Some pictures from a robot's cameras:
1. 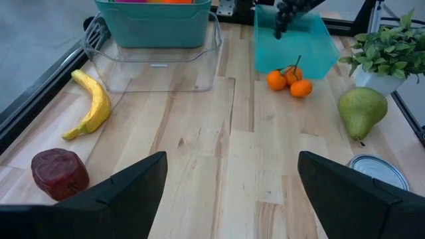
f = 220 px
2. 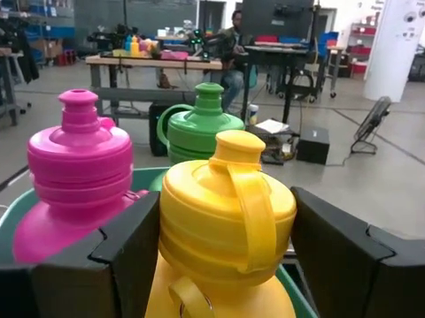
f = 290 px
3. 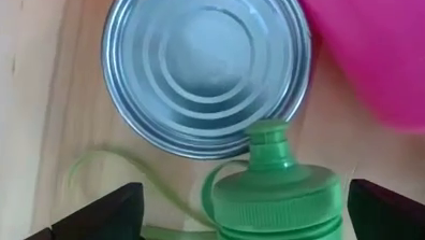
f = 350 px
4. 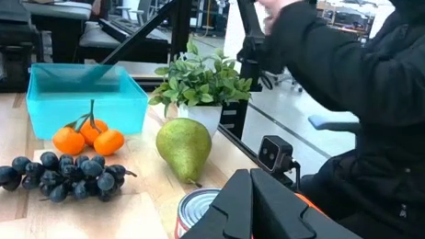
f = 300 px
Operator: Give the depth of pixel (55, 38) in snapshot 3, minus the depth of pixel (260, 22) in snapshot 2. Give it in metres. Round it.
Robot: -2.63
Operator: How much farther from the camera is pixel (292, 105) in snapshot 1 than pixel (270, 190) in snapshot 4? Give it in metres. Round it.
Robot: 0.37
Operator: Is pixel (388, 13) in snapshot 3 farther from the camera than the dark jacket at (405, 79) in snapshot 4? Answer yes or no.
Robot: No
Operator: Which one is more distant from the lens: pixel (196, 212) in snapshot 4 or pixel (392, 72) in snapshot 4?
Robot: pixel (392, 72) in snapshot 4
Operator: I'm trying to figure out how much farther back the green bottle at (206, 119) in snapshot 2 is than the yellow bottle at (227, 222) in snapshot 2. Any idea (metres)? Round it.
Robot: 0.09
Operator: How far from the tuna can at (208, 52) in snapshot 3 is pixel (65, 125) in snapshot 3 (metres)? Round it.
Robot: 0.08
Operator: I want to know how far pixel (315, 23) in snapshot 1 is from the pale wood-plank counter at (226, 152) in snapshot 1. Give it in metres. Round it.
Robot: 0.52
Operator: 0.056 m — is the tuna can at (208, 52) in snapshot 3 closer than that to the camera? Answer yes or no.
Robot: No
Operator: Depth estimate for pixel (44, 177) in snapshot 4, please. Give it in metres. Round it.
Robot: 0.33
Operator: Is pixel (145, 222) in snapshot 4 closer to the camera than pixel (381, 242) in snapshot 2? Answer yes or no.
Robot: No
